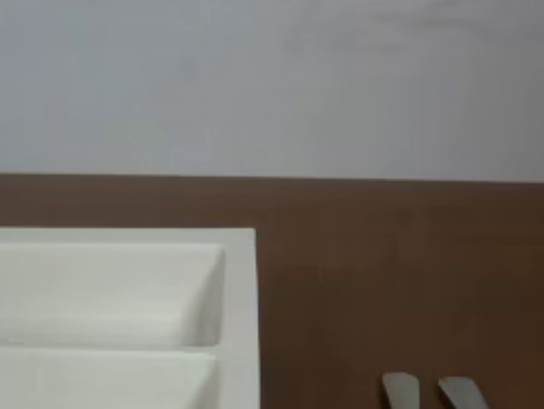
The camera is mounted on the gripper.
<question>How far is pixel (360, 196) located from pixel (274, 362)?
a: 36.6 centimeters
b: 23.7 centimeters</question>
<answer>b</answer>
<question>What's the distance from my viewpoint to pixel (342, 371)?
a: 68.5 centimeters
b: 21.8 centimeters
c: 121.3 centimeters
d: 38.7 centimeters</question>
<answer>d</answer>
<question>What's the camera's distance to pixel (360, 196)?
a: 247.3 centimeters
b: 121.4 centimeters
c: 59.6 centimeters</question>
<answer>c</answer>
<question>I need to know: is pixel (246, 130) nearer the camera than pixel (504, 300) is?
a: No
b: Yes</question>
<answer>a</answer>
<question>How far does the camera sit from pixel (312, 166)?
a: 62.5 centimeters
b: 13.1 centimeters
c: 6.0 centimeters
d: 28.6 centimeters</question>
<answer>a</answer>
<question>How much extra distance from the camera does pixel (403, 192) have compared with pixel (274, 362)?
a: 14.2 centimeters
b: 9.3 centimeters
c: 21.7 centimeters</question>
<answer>c</answer>
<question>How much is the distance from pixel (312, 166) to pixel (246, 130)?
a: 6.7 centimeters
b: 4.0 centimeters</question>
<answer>a</answer>
